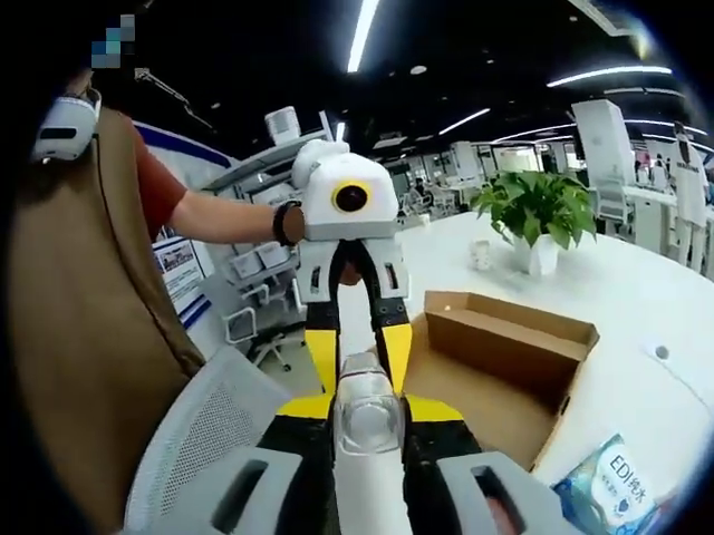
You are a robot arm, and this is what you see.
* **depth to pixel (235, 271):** 217 centimeters.
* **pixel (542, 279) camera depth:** 53 centimeters.
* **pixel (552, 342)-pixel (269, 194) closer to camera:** Pixel (552, 342).
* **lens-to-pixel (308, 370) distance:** 176 centimeters.
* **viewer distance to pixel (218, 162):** 243 centimeters.
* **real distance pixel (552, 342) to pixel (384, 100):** 412 centimeters.
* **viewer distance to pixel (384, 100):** 295 centimeters.
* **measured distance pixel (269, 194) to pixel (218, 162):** 110 centimeters.
